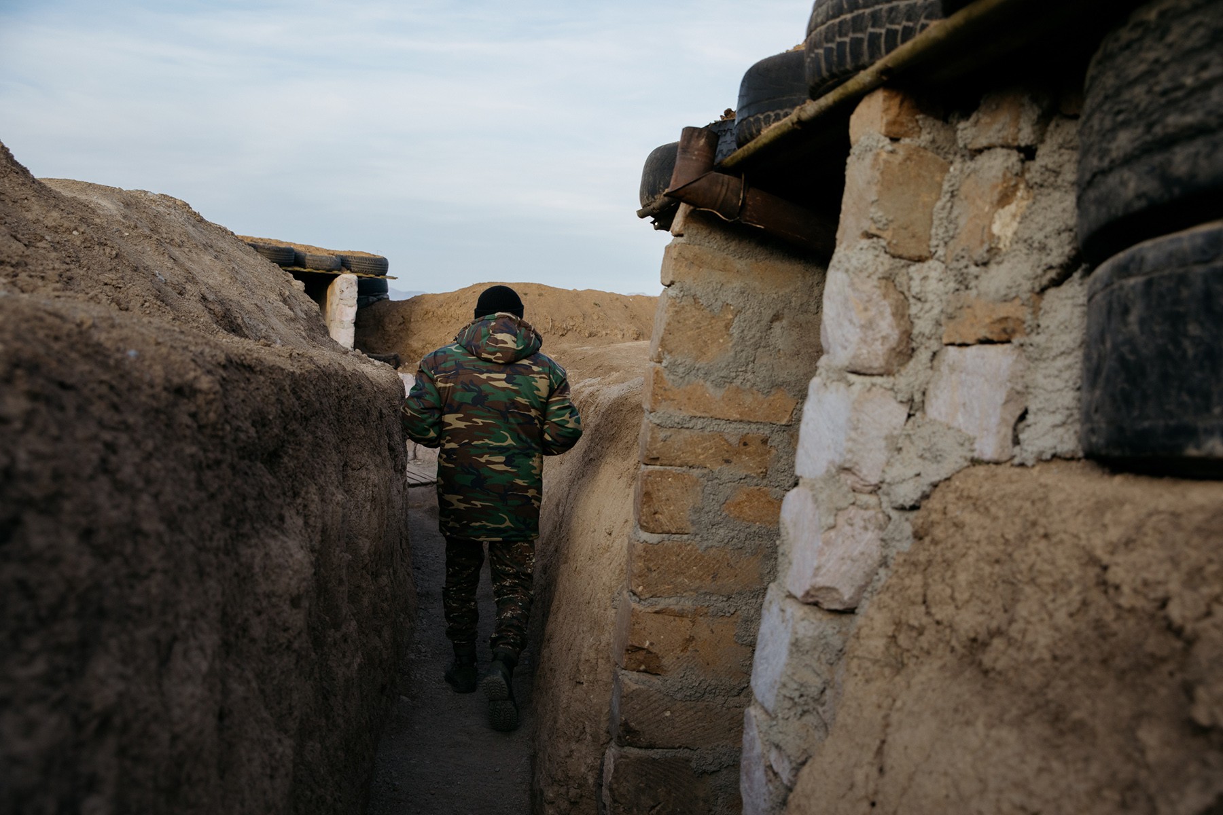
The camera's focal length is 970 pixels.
I need the width of the white plastered stone near <980, 395>. -> My estimate is 0.21 metres.
The length of the concrete block near <717, 401> is what? -> Somewhere around 0.44 metres.
The metal pipe near <741, 197> width? -> The metal pipe near <741, 197>: about 0.11 metres.
Give an estimate of the distance between the soldier near <490, 477> and the metal pipe near <741, 197>. -> Just about 1.56 metres.
How far into the scene is the metal pipe near <741, 197>, counting from the camera? -> Its depth is about 2.73 metres.
To pick up the black boot near <501, 692>, how wide is it across? -> Looks like 0.11 metres.
Can you estimate how wide the camouflage trousers actually is? -> 0.42 metres wide.
